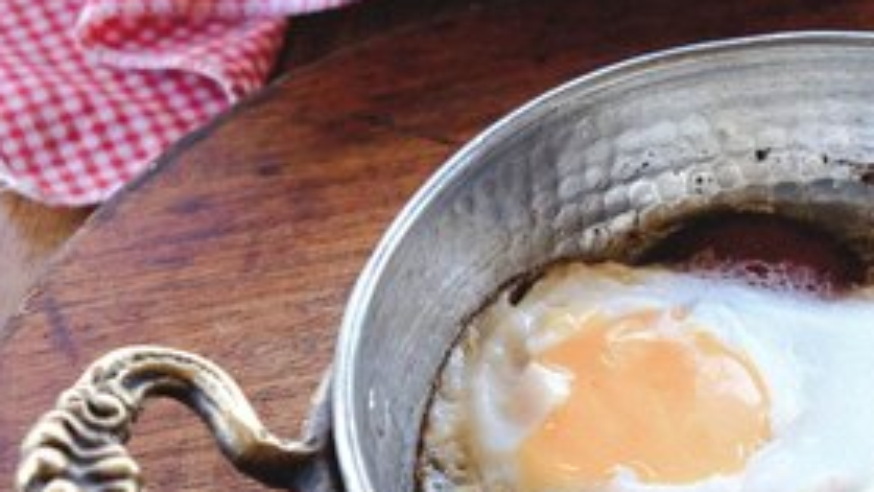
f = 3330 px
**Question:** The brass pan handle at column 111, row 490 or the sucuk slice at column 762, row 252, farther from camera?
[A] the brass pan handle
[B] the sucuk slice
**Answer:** [B] the sucuk slice

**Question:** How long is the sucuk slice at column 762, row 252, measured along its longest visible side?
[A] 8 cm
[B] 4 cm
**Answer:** [B] 4 cm

